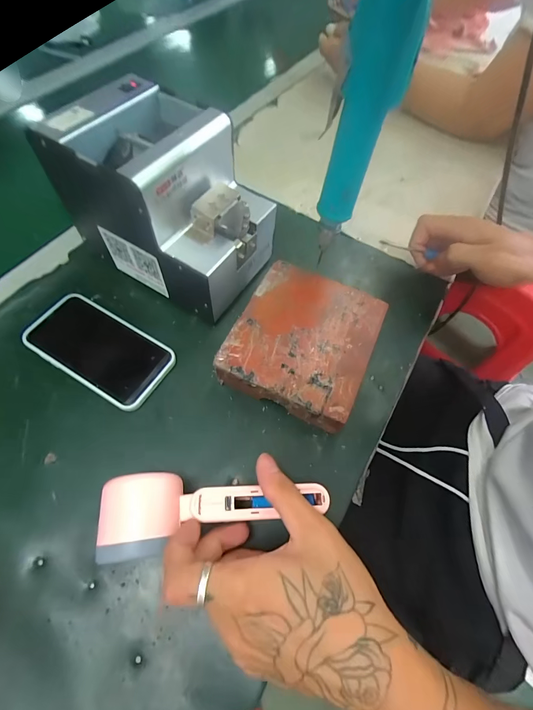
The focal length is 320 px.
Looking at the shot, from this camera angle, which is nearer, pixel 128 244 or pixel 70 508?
pixel 70 508

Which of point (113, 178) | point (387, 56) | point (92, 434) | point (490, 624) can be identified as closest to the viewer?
point (387, 56)

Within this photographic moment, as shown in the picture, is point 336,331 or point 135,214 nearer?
point 135,214

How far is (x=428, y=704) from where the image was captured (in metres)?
0.17

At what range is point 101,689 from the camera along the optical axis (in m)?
0.22

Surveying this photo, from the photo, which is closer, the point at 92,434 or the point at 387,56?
the point at 387,56

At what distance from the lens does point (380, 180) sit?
472 millimetres

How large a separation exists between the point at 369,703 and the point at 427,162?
24.50 inches

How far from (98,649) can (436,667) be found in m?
0.22

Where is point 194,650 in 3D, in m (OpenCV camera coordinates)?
(-0.051, 0.212, 0.232)

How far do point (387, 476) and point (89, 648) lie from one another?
38.1 centimetres

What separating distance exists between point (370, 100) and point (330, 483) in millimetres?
307

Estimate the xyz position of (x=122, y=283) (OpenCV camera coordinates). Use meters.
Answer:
(-0.167, -0.084, 0.376)

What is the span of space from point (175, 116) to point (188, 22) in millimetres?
847

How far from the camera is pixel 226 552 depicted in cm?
24.3

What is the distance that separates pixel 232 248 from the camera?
30.6cm

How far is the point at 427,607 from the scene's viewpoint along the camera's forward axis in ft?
1.21

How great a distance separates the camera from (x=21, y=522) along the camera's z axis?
263 mm

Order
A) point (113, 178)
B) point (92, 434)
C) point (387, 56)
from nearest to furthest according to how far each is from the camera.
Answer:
point (387, 56) < point (113, 178) < point (92, 434)

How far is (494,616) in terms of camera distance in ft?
1.11

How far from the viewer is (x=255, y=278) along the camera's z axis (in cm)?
39.4

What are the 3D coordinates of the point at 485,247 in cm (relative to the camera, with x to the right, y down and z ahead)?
(21.5, -10.6, 31.8)

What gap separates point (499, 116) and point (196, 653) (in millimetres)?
767
